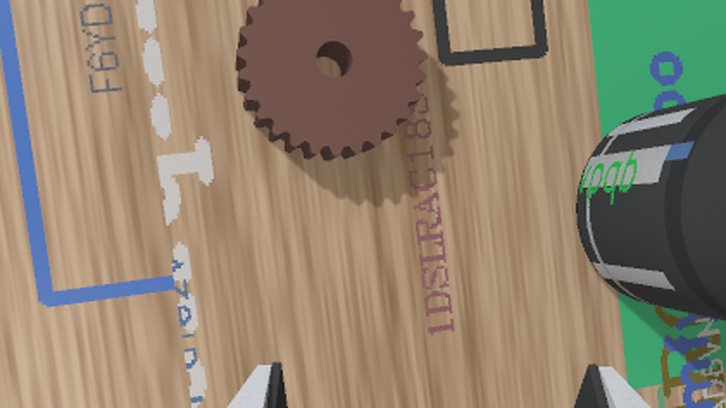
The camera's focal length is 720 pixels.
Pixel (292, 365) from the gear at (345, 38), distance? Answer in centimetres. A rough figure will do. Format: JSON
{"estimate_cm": 8}
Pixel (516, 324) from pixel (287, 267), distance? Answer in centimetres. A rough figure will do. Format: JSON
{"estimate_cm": 6}
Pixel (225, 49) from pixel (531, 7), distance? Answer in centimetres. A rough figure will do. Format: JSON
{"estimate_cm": 8}
